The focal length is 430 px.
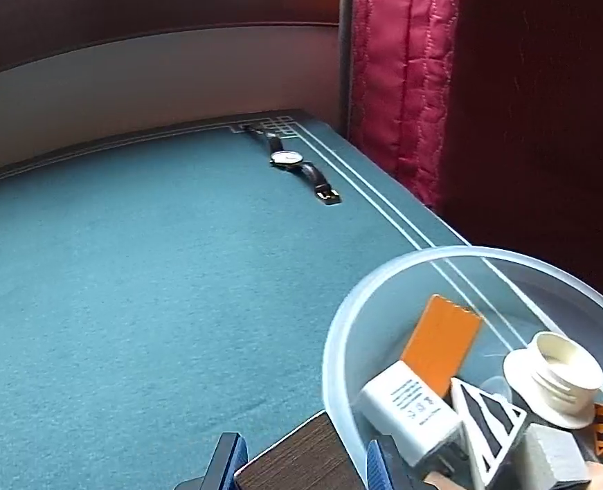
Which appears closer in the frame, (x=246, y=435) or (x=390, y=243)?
(x=246, y=435)

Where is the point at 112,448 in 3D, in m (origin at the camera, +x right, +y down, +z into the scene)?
(-0.093, 0.094, 0.174)

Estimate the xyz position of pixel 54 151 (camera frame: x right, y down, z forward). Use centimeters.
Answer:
(-30.0, -13.0, 45.8)

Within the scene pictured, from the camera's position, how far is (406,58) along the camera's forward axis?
0.388 metres

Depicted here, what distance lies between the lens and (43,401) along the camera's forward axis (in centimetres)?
19.1

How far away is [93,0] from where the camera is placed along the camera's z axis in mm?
393

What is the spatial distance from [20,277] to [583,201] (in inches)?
24.24

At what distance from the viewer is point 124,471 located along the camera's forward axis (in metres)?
0.165

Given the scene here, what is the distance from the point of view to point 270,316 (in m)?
0.254

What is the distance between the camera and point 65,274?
0.277m

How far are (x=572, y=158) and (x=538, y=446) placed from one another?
0.395m

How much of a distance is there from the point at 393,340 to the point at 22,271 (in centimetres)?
27.4

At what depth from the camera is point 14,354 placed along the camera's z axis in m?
0.215

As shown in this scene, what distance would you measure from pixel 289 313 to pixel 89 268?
5.94 inches

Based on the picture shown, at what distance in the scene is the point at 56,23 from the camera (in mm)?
386

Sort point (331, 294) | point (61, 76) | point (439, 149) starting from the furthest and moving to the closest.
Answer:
point (61, 76), point (439, 149), point (331, 294)

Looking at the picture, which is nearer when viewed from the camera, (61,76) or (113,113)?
(61,76)

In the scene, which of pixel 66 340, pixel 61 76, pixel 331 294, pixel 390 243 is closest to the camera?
pixel 66 340

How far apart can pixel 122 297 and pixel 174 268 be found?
0.137ft

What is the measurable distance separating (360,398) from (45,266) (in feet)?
0.819

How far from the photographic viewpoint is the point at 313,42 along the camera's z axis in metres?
0.535

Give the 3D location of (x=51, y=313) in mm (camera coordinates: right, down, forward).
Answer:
(-165, 38, 245)

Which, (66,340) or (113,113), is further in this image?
(113,113)
